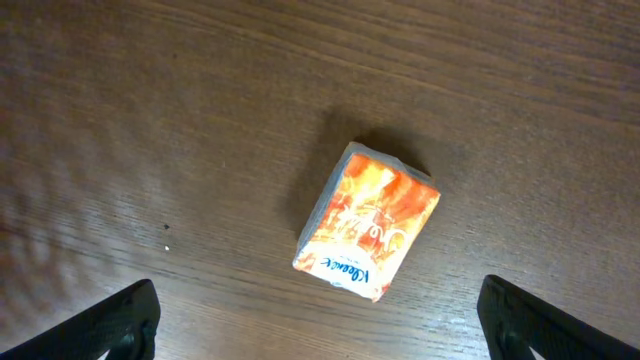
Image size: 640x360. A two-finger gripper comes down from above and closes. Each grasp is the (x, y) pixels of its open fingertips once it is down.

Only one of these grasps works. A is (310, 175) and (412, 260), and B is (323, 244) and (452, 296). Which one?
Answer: A

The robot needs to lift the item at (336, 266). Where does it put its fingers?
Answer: [[302, 190], [423, 241]]

